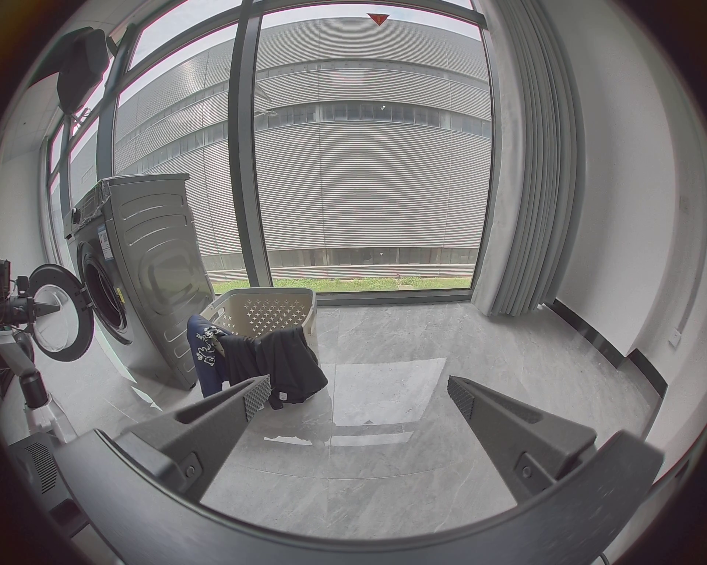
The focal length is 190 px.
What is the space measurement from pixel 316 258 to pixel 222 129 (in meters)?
0.989

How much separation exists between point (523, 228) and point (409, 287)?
79.7cm

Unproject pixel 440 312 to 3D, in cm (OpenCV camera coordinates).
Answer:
(54.1, 18.9, 113.9)

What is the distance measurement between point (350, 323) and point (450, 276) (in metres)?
0.782

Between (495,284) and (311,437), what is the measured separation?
1.154m

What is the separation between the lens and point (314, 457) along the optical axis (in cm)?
44.5

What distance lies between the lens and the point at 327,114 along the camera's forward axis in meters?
0.827

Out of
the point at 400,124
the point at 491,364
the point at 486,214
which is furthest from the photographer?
the point at 486,214

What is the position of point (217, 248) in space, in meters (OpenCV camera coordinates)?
(-0.913, -0.228, 1.110)

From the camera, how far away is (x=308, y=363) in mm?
480

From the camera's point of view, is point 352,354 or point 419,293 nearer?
point 352,354

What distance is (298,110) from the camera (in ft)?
2.646

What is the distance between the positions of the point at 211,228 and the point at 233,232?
177mm

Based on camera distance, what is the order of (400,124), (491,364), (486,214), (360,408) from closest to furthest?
(360,408) → (491,364) → (400,124) → (486,214)

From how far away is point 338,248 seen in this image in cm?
116.9

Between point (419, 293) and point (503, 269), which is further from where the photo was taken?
point (419, 293)

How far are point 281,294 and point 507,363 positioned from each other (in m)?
1.056

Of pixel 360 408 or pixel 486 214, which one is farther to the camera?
pixel 486 214

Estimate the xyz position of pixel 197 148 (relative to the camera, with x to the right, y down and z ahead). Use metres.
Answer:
(-0.957, -0.821, 0.813)

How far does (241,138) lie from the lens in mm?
743

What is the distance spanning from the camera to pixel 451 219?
1.101 metres

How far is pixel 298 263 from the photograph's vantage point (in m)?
1.203

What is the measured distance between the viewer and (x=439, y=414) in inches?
22.13
